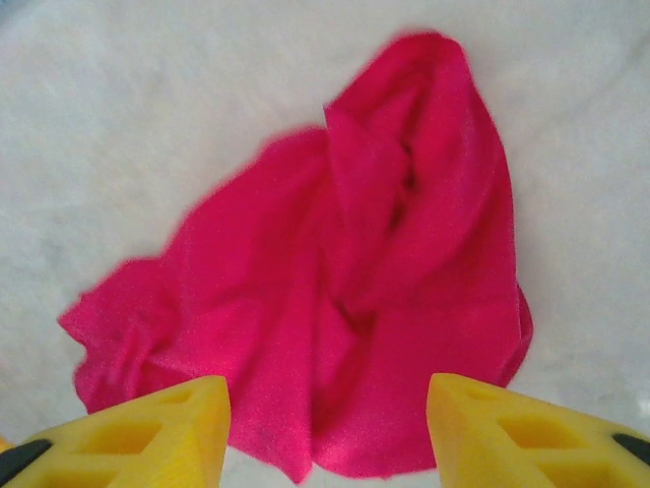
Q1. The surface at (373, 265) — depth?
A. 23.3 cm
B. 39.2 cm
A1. A

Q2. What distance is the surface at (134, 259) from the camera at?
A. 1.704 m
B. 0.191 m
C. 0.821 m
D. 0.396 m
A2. D

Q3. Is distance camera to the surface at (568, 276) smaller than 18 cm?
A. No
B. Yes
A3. A

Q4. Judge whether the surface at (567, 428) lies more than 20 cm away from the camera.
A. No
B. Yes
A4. A

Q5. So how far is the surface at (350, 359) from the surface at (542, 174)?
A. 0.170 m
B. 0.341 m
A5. A

